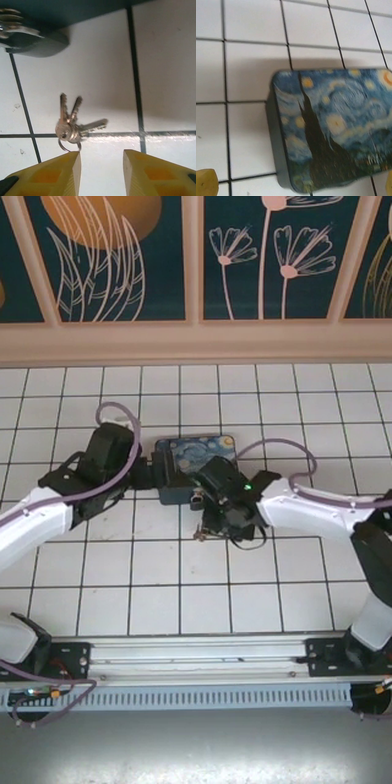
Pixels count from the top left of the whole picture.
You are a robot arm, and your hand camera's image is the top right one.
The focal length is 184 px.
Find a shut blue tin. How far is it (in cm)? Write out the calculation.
Pixel: (346, 125)
Opposite edges: (334, 69), (354, 181)
Span in pixels = sqrt((354 - 334)^2 + (181 - 69)^2) = 114 px
Physical span: about 12.6 cm
Depth = focal length * physical span / span in pixels = 184 * 12.6 / 114 = 20.3 cm
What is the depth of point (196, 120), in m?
0.23
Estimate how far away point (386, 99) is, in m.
0.23
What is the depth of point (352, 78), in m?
0.22
